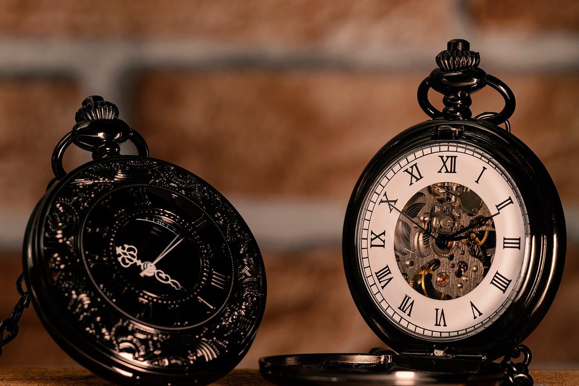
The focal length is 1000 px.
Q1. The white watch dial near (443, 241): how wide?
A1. The estimated width of the white watch dial near (443, 241) is 3.8 centimeters.

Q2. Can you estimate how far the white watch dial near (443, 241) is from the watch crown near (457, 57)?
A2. The distance separating the watch crown near (457, 57) and the white watch dial near (443, 241) is roughly 3.7 centimeters.

